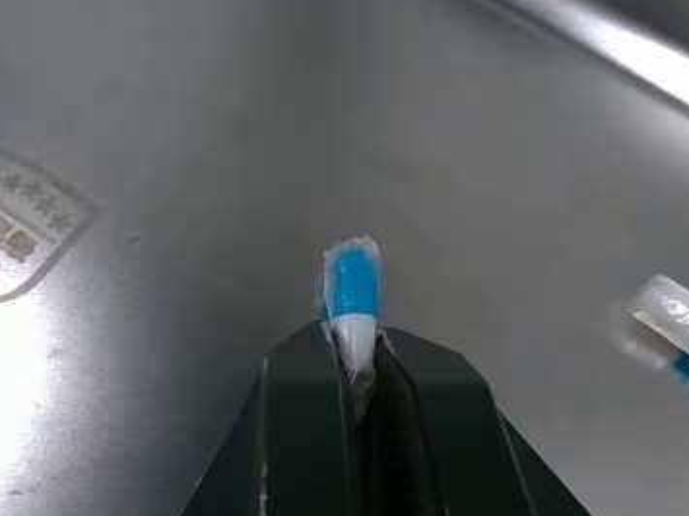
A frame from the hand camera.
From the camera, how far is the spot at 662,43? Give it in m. 0.139 meters
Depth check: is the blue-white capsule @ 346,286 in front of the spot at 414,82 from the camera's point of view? Yep
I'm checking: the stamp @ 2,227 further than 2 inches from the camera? Yep
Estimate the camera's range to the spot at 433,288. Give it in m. 0.112 meters
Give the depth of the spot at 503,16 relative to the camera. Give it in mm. 141 millimeters
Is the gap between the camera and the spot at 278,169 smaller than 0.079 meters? Nope
